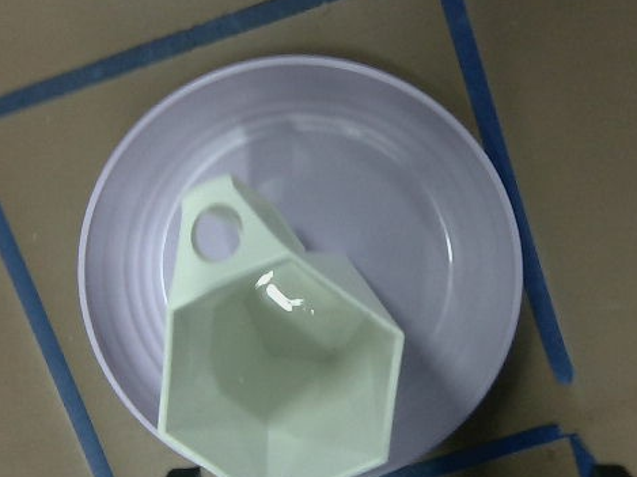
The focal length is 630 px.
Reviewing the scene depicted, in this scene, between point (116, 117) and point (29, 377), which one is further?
point (29, 377)

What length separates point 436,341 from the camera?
301 millimetres

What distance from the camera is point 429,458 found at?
0.318 metres

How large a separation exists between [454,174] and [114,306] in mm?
169

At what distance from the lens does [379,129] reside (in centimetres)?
28.6

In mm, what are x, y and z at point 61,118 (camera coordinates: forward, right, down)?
(305, -121, -57)

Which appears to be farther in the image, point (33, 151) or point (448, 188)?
point (33, 151)

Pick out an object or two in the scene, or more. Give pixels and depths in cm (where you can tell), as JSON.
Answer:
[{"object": "white faceted cup", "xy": [277, 381]}, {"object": "pale lavender plate", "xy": [457, 190], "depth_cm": 28.5}]

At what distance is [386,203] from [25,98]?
0.581ft

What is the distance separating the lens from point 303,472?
0.219 m

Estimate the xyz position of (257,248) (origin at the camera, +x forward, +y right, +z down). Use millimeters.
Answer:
(205, -20, 3)

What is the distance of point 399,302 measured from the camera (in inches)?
11.87

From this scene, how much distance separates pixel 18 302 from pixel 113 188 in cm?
8.6

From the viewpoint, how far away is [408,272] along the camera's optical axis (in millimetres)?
299

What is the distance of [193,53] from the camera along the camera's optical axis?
29.6cm

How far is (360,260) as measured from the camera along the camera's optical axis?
30.0 centimetres

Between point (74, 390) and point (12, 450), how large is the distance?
47 millimetres

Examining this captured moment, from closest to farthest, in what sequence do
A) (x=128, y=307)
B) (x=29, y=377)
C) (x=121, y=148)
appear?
1. (x=121, y=148)
2. (x=128, y=307)
3. (x=29, y=377)
